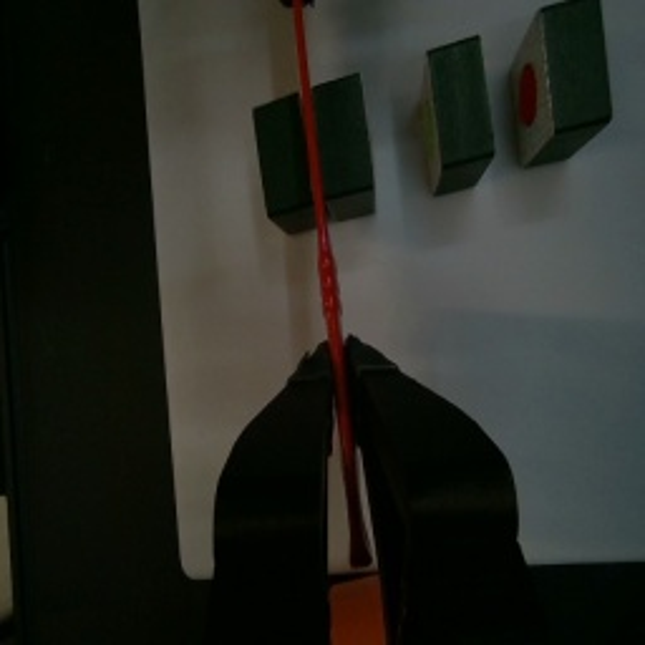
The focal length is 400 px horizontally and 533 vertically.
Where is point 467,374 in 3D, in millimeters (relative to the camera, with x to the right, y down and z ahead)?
(65, 18, 181)

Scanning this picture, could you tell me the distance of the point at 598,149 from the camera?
171 mm

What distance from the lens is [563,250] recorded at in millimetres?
174

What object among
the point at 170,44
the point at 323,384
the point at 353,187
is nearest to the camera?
the point at 323,384

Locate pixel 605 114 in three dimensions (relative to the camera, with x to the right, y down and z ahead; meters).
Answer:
(0.100, -0.055, 0.138)

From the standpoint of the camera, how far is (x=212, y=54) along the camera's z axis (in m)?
0.197

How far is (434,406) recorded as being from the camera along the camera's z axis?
0.094m

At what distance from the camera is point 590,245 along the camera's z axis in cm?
17.2

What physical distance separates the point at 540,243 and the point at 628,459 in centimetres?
8.1

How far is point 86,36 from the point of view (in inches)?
8.18

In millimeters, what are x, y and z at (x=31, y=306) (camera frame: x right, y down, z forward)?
(-162, -7, 215)

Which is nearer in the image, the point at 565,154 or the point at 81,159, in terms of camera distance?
the point at 565,154

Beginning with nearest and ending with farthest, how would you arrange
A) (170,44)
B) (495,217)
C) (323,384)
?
(323,384)
(495,217)
(170,44)

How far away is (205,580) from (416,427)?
0.536 feet

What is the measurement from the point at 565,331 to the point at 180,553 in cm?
20.4

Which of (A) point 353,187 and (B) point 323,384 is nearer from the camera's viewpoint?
(B) point 323,384

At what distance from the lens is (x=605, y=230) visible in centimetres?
17.1

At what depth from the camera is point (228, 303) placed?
198 millimetres

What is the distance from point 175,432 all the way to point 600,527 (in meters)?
0.204

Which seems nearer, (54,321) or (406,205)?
(406,205)

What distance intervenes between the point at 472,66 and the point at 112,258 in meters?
0.184

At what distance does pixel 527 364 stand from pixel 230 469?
150 mm

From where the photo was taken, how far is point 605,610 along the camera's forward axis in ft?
0.570
